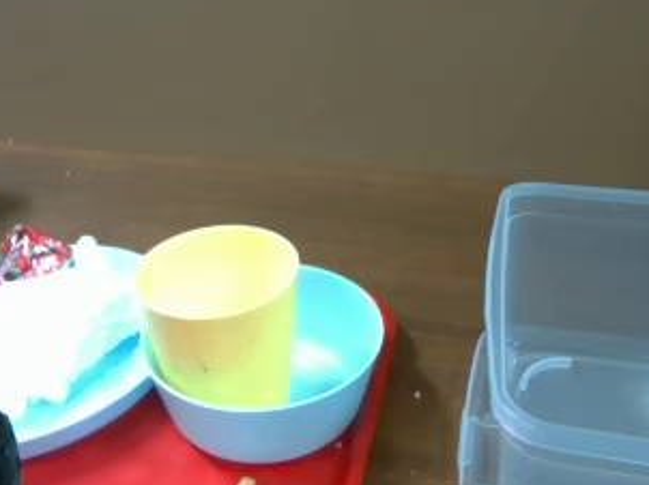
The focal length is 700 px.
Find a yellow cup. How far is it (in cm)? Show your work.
Pixel: (218, 275)
Edge pixels: (218, 226), (218, 404)
Size in the image = 404 - 226 = 178 px
True size ≈ 8.8 cm
Depth = focal length · true size / size in the image = 700 · 8.8 / 178 = 34.6 cm
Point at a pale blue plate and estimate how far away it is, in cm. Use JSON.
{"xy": [54, 425], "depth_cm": 34.8}
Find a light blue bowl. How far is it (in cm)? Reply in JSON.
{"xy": [252, 436], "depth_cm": 31.0}
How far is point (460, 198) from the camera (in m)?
0.592
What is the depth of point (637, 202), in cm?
35.4
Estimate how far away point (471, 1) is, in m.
0.566
